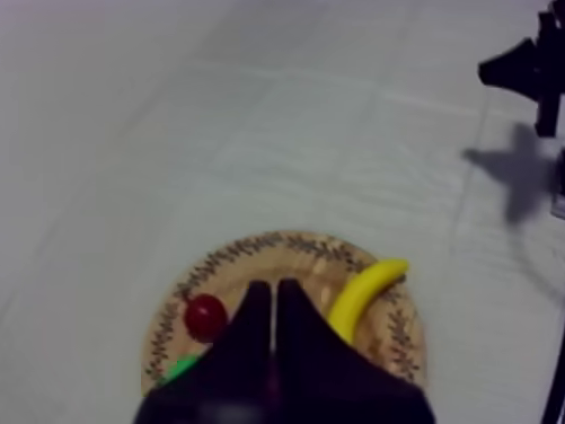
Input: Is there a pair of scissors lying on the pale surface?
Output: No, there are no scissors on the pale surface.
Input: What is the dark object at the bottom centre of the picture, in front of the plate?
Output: It looks like the camera's own gripper, with two dark fingers.
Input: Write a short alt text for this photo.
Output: Gripper over a patterned round plate of toy-like food
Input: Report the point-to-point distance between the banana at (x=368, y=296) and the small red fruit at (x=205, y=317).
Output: 7.2 in
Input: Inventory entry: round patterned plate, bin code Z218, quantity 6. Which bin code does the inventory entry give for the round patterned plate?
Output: The bin code given is Z218.
